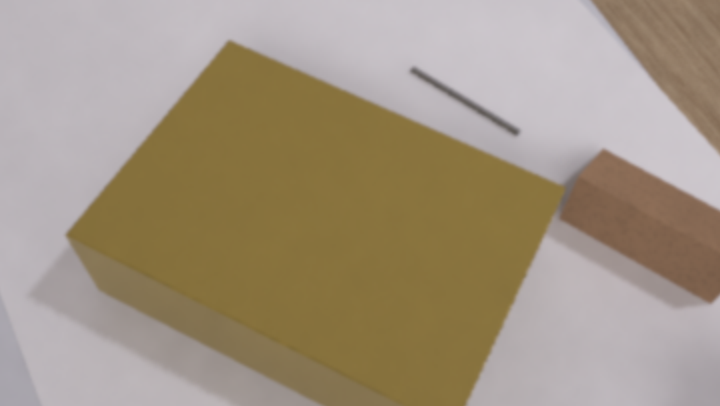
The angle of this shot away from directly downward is 31°.
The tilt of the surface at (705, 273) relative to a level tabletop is 90°.
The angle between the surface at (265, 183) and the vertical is 90°.
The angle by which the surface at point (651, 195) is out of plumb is 53°.
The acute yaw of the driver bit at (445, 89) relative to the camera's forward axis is 54°.
